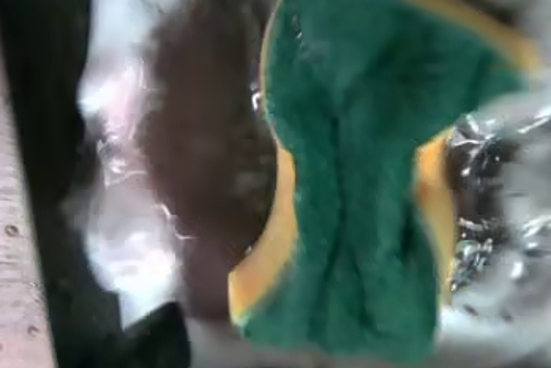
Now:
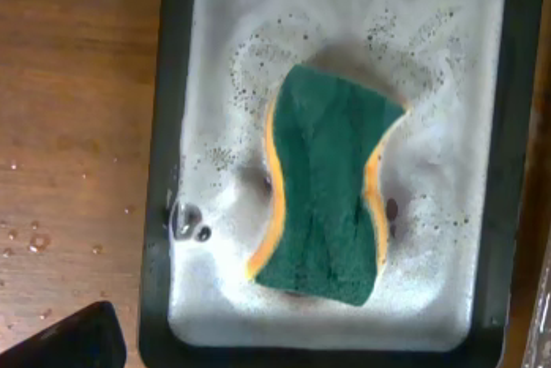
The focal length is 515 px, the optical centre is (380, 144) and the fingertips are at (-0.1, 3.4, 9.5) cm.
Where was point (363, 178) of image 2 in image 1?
[419, 171]
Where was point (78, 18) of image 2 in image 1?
out of view
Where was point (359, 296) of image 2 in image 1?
[410, 353]
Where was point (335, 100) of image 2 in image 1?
[387, 50]
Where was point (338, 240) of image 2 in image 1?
[377, 280]
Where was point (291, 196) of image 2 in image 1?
[306, 213]
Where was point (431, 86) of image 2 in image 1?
out of view
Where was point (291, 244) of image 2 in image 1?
[303, 284]
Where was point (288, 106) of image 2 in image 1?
[294, 48]
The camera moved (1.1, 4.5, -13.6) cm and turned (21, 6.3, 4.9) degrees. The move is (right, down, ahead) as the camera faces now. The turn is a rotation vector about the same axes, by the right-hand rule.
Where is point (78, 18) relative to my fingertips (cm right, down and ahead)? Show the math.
In image 1: out of view, so can't triangulate
Depth ≈ 26.4 cm
Right of the camera ≈ -15.7 cm
Down from the camera ≈ -6.6 cm
Offset = (right, down, depth) − fingertips = (-15.7, -6.6, 26.4) − (-0.1, 3.4, 9.5) = (-15.6, -10.0, 16.9) cm
Would closing now pinch that exact spot? no
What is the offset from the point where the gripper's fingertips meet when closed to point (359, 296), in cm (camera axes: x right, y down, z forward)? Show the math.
In image 1: (410, 353)
Lens distortion: small
With the camera's turn undone = (410, 353) rotated by (-21, -6.3, -4.9) degrees = (385, 622)
Shift in y = 622 − 296 = 326 px
Pixels from centre = 622 − 144 = 478 px
Depth = (focal length × move down − pixels from centre × move ahead) ÷ shift = (515 × 4.5 − 478 × (-13.6)) ÷ 326 = (2317.5 − (-6500.8)) ÷ 326 = 8818.3 ÷ 326 = 27.0 cm
Right of the camera = (x − centre x) × depth ÷ focal length = (359 − 380) × 27.0 ÷ 515 = -1.1 cm
Down from the camera = (y − centre y) × depth ÷ focal length = (296 − 144) × 27.0 ÷ 515 = 8.0 cm
Offset = (right, down, depth) − fingertips = (-1.1, 8.0, 27.0) − (-0.1, 3.4, 9.5) = (-1.0, 4.6, 17.5) cm
Would closing now pinch that exact spot? no
